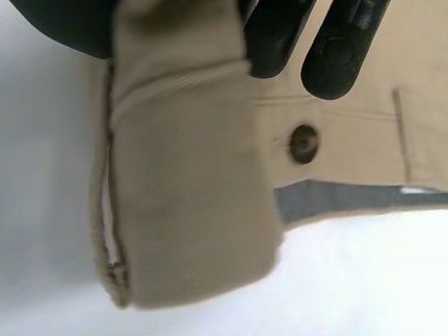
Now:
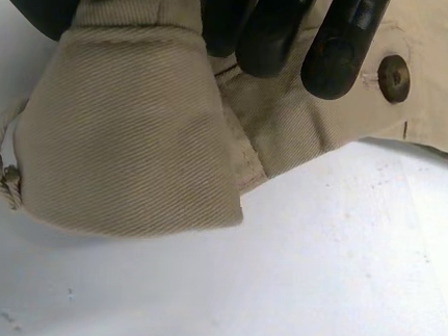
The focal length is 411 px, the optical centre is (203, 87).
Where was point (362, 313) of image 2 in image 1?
[335, 288]
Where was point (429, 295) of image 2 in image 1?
[403, 275]
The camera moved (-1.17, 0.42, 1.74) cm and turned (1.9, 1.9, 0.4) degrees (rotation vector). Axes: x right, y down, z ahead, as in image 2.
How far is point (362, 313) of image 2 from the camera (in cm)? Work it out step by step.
In image 1: (335, 288)
Lens distortion: small
With the camera's turn undone = (335, 288) rotated by (-1.9, -1.9, -0.4) degrees = (324, 302)
Parallax in x = 324 - 362 = -38 px
Pixels from centre = 324 - 203 = 121 px
Depth = (focal length * move right - pixels from centre * move ahead) / parallax = (411 * (-1.17) - 121 * 1.74) / (-38) = (-480.87 - 210.54) / (-38) = -691.41 / (-38) = 18.2 cm
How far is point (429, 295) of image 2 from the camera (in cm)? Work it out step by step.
In image 1: (403, 275)
Lens distortion: small
With the camera's turn undone = (403, 275) rotated by (-1.9, -1.9, -0.4) degrees = (391, 287)
Parallax in x = 391 - 429 = -38 px
Pixels from centre = 391 - 203 = 188 px
Depth = (focal length * move right - pixels from centre * move ahead) / parallax = (411 * (-1.17) - 188 * 1.74) / (-38) = (-480.87 - 327.12) / (-38) = -807.99 / (-38) = 21.3 cm
